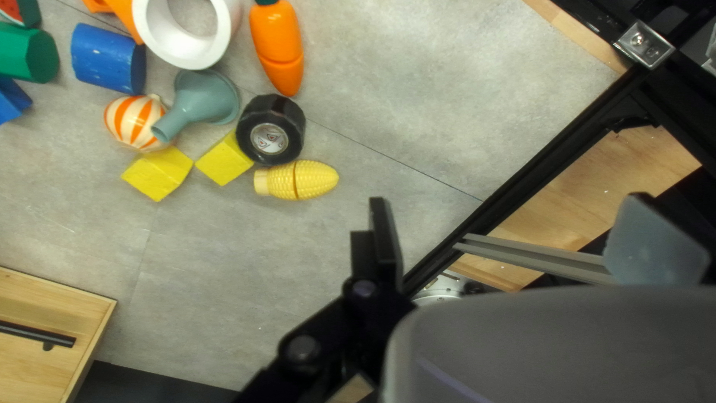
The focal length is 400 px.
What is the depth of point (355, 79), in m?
0.329
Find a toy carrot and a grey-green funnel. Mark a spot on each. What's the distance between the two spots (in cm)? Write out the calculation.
Toy carrot: pixel (279, 30), depth: about 27.3 cm
Grey-green funnel: pixel (205, 91), depth: about 31.9 cm
Offset across the image: about 7.4 cm
Depth offset = 31.9 - 27.3 = 4.6 cm
Straight-line distance = sqrt(offset across the image^2 + depth offset^2) = sqrt(7.4^2 + 4.6^2) = 8.7 cm
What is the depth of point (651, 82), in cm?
29.5
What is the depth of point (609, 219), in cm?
42.2
